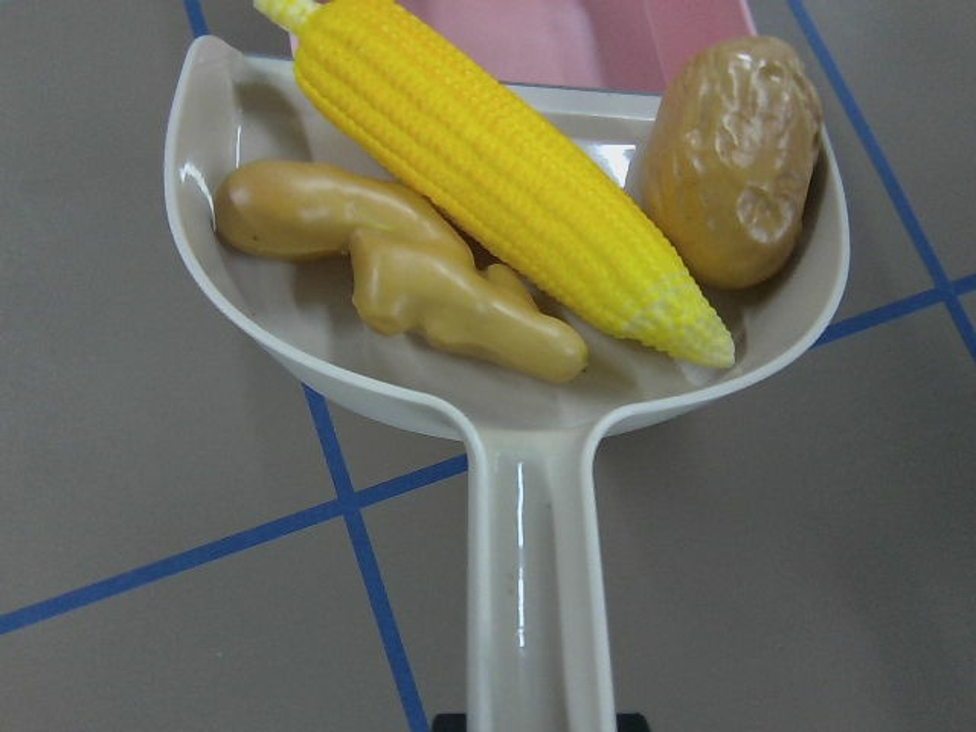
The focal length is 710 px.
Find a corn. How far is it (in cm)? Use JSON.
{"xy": [424, 110], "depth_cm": 22.2}
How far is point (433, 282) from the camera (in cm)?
21.1
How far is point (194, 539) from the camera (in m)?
0.405
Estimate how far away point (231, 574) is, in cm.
40.2
